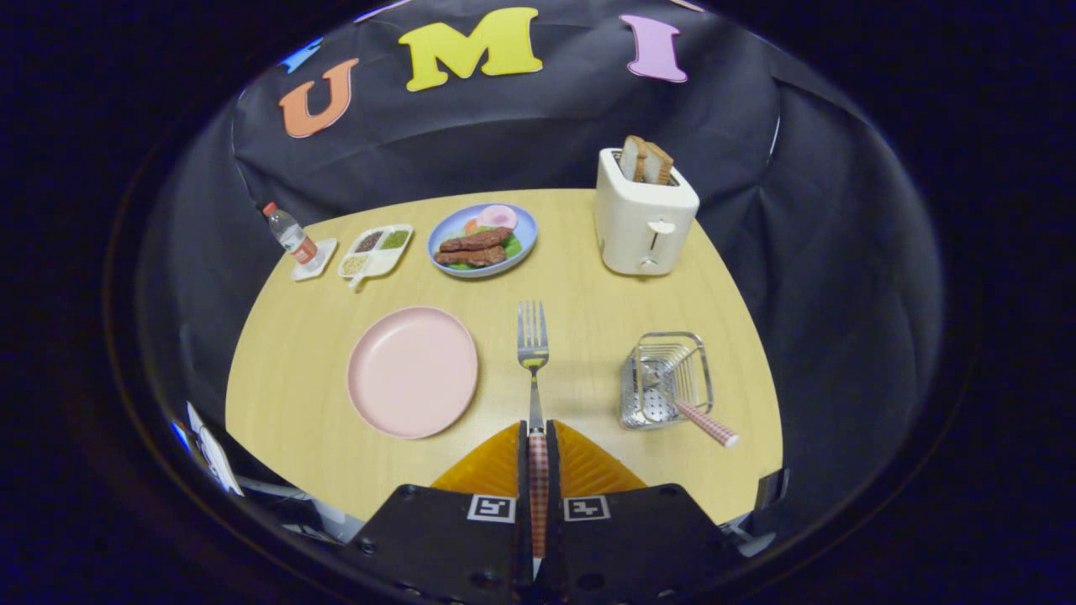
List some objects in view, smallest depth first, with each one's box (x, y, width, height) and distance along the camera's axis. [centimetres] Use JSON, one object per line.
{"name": "metal wire basket", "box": [620, 332, 94, 97], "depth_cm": 32.4}
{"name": "bread slice", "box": [619, 135, 28, 47], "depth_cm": 33.3}
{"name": "pink plate", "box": [346, 307, 131, 132], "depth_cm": 33.7}
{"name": "bread slice", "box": [642, 142, 31, 43], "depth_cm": 33.7}
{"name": "white toaster", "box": [594, 148, 105, 127], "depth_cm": 33.7}
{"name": "brown meat", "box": [435, 245, 72, 22], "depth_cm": 42.3}
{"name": "brown meat", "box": [440, 227, 72, 26], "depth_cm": 44.1}
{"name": "white condiment tray", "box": [338, 224, 76, 63], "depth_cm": 45.9}
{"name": "blue plate", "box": [427, 203, 111, 75], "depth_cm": 49.8}

